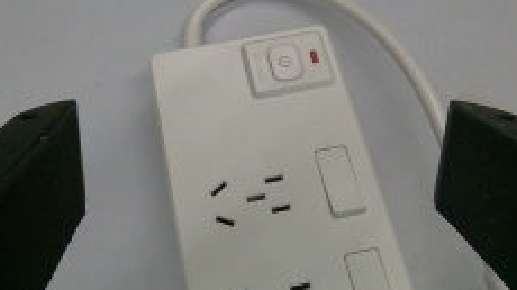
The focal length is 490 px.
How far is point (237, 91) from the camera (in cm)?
21.9
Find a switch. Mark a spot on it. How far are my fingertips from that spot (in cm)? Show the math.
Where the fingertips would meet: pixel (273, 154), depth ≈ 11.2 cm
Switch: pixel (347, 201), depth ≈ 19.7 cm
Forward = object depth - fingertip depth = 19.7 - 11.2 = 8.5 cm
Right of the fingertips ≈ 3.8 cm
Down from the fingertips ≈ 2.4 cm
Distance = √(forward² + right² + down²) = √(8.5² + 3.8² + 2.4²) = 9.6 cm
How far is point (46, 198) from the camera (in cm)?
8.6
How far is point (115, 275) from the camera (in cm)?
21.3
